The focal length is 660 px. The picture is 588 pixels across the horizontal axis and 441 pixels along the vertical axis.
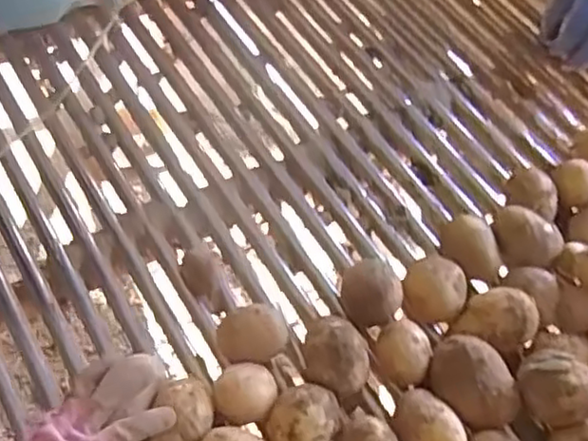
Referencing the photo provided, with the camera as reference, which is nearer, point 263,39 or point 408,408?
point 408,408

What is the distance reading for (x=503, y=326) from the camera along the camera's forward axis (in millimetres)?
620

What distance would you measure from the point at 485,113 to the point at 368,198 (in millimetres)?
215

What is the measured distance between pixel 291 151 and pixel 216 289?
0.204m

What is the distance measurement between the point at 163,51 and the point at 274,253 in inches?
12.14

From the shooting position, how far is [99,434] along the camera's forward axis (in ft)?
1.553

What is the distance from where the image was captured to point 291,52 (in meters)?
0.833

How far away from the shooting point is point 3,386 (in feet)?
1.778

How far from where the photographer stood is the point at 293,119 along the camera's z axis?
0.778 m

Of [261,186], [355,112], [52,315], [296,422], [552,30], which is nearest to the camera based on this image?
[296,422]

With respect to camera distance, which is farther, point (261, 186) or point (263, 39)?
point (263, 39)

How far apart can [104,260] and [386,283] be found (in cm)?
27.1

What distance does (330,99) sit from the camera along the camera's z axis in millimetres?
796

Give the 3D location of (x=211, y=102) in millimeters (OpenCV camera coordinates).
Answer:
(-99, -139, 774)

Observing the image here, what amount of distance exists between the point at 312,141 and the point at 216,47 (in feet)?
0.588

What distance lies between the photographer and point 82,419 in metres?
0.482

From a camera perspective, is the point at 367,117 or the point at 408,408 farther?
the point at 367,117

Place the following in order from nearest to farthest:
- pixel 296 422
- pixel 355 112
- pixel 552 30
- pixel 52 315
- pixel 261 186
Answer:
1. pixel 296 422
2. pixel 52 315
3. pixel 261 186
4. pixel 355 112
5. pixel 552 30

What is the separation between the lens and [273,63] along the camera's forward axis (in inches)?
32.22

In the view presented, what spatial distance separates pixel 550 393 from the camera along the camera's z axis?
22.68 inches

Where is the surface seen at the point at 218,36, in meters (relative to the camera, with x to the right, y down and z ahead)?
(-0.097, -0.230, 0.829)

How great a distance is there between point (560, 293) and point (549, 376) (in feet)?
0.415

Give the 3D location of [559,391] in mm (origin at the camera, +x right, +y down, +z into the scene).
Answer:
(209, 138, 573)
